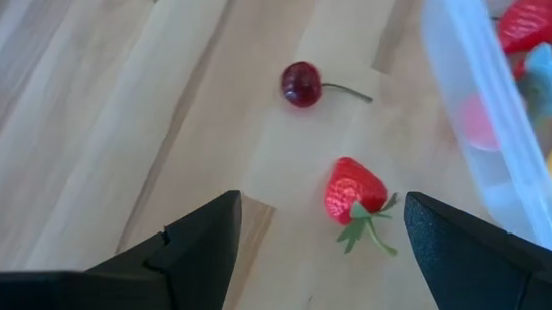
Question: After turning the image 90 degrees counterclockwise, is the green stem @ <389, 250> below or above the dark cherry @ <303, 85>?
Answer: above

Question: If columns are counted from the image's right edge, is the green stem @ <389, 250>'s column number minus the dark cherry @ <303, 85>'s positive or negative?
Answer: negative

